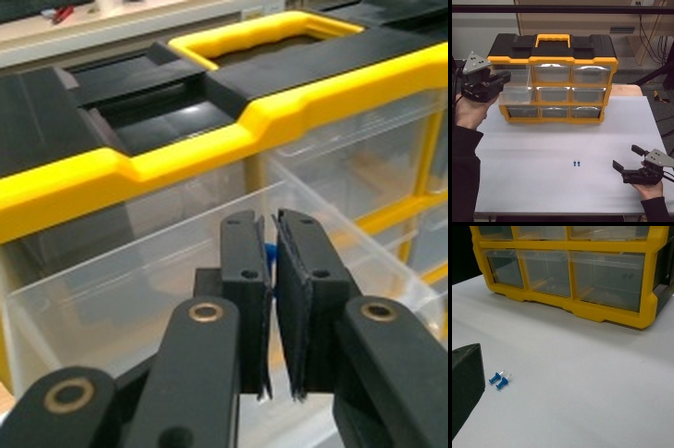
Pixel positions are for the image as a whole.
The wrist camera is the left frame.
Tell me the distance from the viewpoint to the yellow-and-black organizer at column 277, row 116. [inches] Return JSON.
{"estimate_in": 7.1}
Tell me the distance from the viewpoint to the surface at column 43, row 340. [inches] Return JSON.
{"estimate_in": 5.8}
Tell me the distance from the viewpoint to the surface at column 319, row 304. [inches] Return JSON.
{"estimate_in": 3.2}
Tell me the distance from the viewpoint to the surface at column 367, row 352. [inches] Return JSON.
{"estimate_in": 2.5}
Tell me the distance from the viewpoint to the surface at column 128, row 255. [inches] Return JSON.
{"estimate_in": 5.9}
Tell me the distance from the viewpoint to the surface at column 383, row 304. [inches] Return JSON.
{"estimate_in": 2.9}
